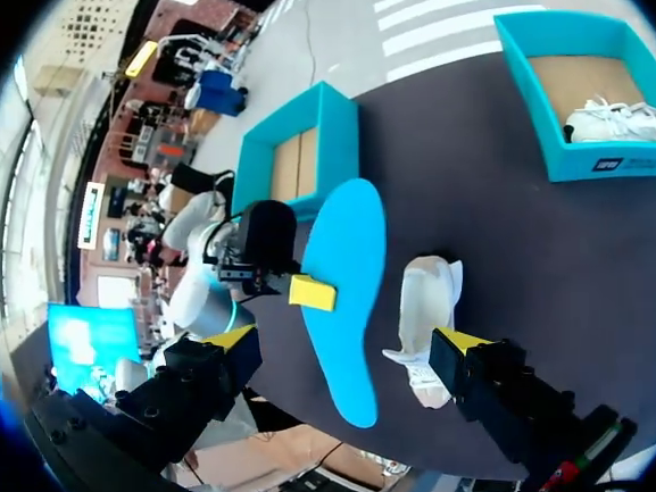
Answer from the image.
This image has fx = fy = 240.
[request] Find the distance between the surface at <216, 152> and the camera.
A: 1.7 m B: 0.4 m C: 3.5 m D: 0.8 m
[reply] C: 3.5 m
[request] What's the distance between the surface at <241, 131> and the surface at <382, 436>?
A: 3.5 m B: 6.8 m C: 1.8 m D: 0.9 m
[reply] A: 3.5 m
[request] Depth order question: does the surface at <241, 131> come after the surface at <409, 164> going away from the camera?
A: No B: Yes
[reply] B: Yes
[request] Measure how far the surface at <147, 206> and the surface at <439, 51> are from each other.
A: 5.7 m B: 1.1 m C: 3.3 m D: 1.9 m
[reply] A: 5.7 m
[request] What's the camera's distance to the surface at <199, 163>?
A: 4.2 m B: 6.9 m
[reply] A: 4.2 m
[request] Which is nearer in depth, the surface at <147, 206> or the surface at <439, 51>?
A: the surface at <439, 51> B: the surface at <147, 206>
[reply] A: the surface at <439, 51>
